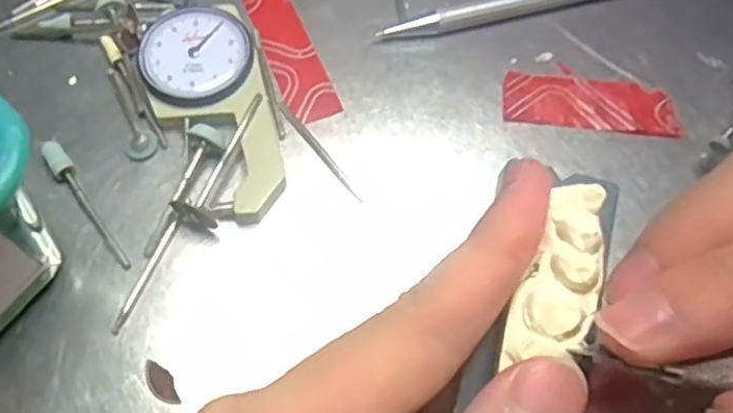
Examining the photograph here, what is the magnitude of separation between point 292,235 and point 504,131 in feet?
0.251

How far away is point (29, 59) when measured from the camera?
22.5 cm

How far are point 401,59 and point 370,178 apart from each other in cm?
4.7

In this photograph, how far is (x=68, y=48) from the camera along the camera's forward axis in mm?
228

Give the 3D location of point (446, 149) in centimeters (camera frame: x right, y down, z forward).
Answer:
(2.5, -1.9, 22.2)

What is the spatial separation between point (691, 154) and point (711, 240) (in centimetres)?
9.8

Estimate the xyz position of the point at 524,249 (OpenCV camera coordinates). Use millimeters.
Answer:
(30, 8, 138)

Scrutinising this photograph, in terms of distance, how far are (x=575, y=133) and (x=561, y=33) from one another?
0.040m

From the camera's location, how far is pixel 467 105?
23.0cm

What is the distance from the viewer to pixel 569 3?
0.245 meters

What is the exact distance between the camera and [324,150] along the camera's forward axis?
21.7 centimetres

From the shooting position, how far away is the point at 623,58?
0.791ft

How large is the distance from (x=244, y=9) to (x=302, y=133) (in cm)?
5.5

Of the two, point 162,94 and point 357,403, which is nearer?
point 357,403

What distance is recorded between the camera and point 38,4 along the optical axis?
235mm

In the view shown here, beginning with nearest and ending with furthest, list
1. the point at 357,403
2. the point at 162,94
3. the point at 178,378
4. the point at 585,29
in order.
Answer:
the point at 357,403 < the point at 178,378 < the point at 162,94 < the point at 585,29

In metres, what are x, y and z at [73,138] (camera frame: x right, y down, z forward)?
(-0.095, -0.022, 0.212)

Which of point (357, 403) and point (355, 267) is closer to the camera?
point (357, 403)

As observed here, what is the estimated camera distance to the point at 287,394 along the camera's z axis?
122 millimetres

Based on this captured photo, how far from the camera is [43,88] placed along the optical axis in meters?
0.220

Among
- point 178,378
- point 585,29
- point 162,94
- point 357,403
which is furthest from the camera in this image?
point 585,29

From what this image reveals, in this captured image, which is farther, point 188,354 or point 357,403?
point 188,354

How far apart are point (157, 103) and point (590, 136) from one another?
139 mm
